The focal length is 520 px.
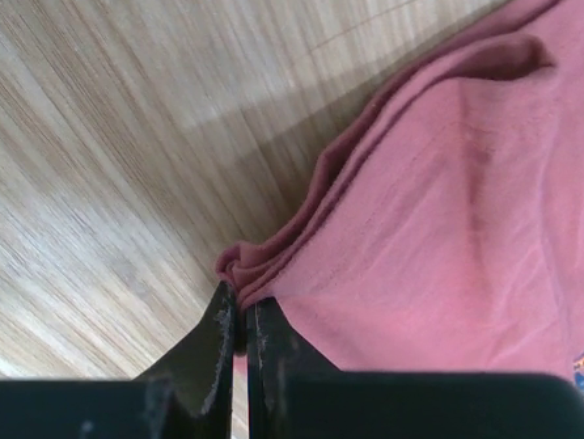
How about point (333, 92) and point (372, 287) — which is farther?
point (372, 287)

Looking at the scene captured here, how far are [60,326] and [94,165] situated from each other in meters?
0.059

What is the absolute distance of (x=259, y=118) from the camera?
0.477ft

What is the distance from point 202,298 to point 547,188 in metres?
0.138

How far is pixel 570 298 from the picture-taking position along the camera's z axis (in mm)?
256

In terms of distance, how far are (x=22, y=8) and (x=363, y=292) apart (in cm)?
13.4

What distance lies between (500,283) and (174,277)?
0.132 m

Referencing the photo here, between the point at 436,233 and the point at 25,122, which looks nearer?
the point at 25,122

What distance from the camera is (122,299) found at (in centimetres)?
16.2

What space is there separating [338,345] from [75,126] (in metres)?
0.119

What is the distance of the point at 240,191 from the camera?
156 mm

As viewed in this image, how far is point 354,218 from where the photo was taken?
0.539 ft

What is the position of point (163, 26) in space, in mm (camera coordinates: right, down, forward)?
(-31, -46, 121)

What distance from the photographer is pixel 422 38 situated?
152 mm

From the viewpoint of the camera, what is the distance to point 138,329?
17.1 cm

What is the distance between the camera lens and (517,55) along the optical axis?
6.45 inches

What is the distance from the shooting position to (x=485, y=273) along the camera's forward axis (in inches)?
8.23

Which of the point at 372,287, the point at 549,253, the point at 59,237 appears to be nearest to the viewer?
the point at 59,237

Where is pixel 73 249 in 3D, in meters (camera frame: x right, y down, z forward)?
(-0.063, 0.009, 0.145)

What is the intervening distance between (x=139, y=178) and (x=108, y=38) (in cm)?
3.9

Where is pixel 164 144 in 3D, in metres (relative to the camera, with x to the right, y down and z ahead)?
(-0.035, -0.020, 0.138)

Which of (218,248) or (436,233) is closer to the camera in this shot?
(218,248)

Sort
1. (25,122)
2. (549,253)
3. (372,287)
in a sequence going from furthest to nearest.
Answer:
(549,253) → (372,287) → (25,122)
